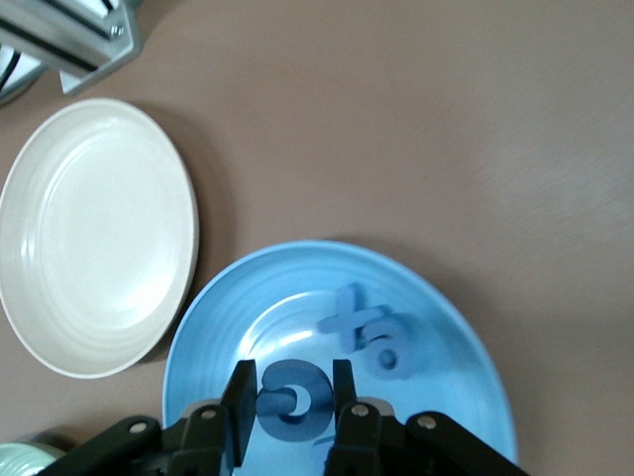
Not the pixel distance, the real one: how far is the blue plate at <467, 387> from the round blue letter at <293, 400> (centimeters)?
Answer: 9.1 cm
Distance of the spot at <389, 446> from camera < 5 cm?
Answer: No
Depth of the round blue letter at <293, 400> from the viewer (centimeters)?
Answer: 15.2 cm
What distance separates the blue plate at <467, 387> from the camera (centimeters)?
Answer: 18.8 cm
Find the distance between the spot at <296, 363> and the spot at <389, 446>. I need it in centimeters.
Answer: 5.7 cm
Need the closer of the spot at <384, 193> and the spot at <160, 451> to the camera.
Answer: The spot at <160, 451>
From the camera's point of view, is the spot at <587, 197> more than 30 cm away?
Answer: No
